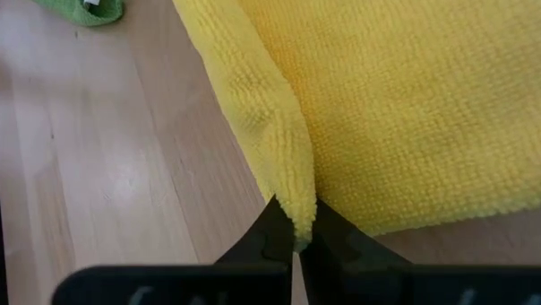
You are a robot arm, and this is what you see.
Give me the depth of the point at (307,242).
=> 81 mm
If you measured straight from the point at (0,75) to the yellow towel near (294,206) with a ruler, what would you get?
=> 233 mm
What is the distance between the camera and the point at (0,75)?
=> 200 mm
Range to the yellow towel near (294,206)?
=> 84 mm
